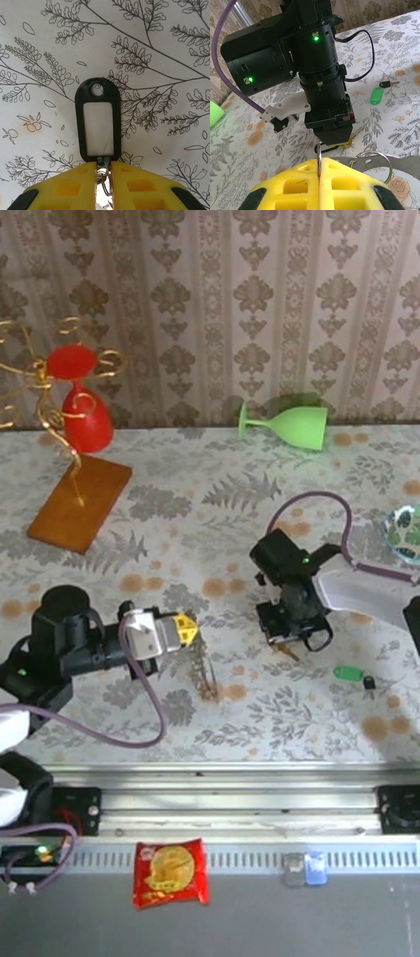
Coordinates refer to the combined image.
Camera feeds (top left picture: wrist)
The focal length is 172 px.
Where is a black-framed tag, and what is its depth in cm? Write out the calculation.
Location: (97, 120)
Edge pixels: (76, 120), (120, 118)
Apparent size = √((120 − 76)² + (120 − 118)²) = 44 px
Physical size ≈ 2.3 cm
Distance from the camera = focal length × physical size / apparent size = 172 × 2.3 / 44 = 9.0 cm
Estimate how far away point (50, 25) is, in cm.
7.7
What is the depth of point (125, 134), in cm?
8.8
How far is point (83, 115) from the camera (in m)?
0.088
